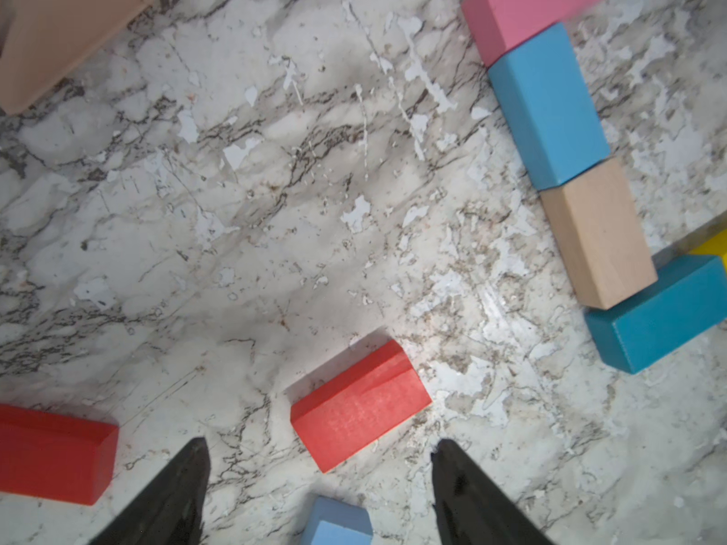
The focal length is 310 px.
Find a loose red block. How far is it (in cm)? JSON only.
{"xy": [360, 405], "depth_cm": 14.1}
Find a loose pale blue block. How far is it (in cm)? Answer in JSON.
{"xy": [336, 526], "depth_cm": 14.5}
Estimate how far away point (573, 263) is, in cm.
14.9
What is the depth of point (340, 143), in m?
0.143
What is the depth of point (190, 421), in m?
0.152
